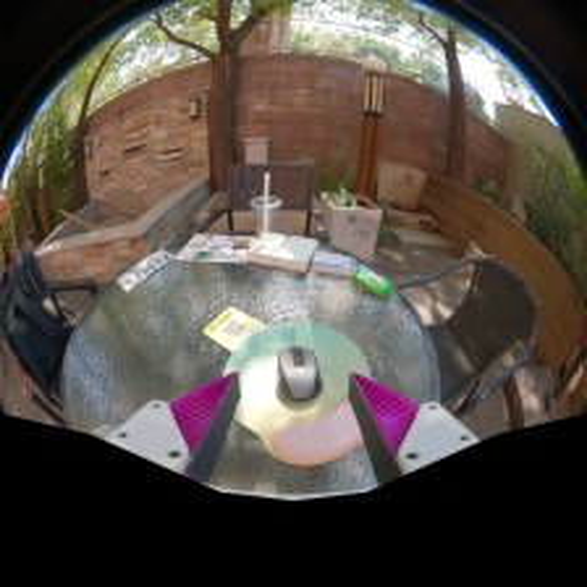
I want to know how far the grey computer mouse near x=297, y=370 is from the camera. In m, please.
about 0.299 meters

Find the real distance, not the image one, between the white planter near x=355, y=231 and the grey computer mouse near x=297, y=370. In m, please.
about 1.689 meters

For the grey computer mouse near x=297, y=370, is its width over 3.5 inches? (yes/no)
no

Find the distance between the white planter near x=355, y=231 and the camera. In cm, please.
about 179.5 centimeters

